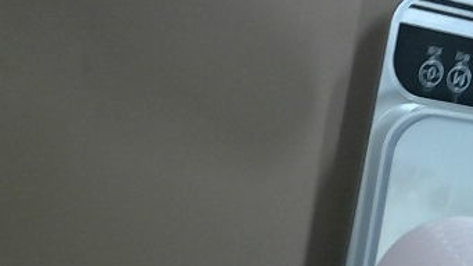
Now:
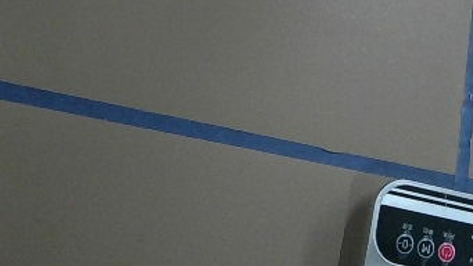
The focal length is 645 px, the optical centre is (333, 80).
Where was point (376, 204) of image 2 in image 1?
[394, 21]
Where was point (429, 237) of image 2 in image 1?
[464, 64]
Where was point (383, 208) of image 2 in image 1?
[403, 27]
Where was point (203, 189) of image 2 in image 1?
[163, 2]
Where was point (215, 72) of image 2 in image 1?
out of view
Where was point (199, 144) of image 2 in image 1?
out of view
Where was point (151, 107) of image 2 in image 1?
out of view
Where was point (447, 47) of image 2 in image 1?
out of view
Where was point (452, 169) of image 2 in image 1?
out of view
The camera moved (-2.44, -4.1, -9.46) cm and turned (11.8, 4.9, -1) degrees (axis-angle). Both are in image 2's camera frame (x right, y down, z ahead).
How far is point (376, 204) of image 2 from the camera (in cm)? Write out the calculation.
Same point in image 1: (394, 21)
Lens distortion: small
Corrected for the turn = (394, 21) rotated by (-11.8, -4.9, 1) degrees = (338, 155)
Shift in y = 155 - 204 = -49 px
Pixels from centre = 155 - 80 = 75 px
Depth = (focal length * move down - pixels from centre * move ahead) / shift = (645 * (-4.1) - 75 * (-9.46)) / (-49) = (-2644.5 - (-709.5)) / (-49) = -1935 / (-49) = 39.5 cm
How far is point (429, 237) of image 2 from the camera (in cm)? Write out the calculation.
Same point in image 1: (464, 64)
Lens distortion: small
Corrected for the turn = (464, 64) rotated by (-11.8, -4.9, 1) degrees = (408, 199)
Shift in y = 199 - 237 = -38 px
Pixels from centre = 199 - 80 = 119 px
Depth = (focal length * move down - pixels from centre * move ahead) / shift = (645 * (-4.1) - 119 * (-9.46)) / (-38) = (-2644.5 - (-1125.74)) / (-38) = -1518.76 / (-38) = 40.0 cm
